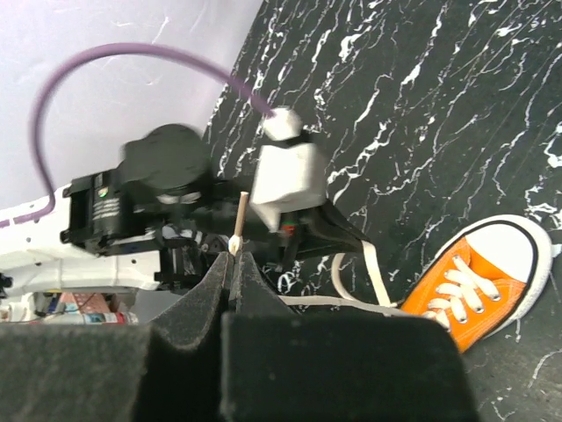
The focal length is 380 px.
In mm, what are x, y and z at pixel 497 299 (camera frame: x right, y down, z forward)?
(186, 76, 340)

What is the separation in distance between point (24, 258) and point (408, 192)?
1.374 feet

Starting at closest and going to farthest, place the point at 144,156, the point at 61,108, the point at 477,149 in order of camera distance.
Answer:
1. the point at 144,156
2. the point at 477,149
3. the point at 61,108

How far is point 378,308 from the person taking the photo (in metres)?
0.46

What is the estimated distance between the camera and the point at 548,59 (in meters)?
0.38

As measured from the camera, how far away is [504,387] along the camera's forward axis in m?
0.36

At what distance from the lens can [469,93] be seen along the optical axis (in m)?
0.43

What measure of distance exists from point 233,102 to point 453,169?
1.464 ft

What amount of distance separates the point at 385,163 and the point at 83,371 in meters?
0.49

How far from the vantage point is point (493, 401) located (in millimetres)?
368

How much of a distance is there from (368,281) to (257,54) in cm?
46.6

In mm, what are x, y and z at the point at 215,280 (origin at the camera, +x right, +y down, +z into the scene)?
(-19, 20, 108)

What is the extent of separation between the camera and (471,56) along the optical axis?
1.428 ft

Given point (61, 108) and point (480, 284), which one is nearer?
point (480, 284)

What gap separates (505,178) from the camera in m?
0.39

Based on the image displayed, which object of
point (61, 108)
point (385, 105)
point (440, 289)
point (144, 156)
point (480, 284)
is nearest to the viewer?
point (144, 156)

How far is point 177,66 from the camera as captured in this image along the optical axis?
74.1 cm

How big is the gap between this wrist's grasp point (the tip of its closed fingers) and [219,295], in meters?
0.05

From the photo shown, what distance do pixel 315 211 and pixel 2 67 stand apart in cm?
58.8

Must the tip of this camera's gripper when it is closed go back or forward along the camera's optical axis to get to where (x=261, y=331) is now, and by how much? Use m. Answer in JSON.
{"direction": "back", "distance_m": 0.114}

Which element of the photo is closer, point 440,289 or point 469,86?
point 440,289

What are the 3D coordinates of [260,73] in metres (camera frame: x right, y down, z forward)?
(-0.039, -0.249, 0.691)

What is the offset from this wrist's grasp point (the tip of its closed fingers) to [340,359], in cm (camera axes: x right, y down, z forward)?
(2.3, -0.7, -11.7)

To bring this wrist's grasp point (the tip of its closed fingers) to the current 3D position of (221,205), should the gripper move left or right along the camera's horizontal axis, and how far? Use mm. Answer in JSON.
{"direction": "left", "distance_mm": 33}

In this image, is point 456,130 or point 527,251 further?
point 456,130

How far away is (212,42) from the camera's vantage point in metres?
0.76

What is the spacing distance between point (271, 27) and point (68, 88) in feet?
1.25
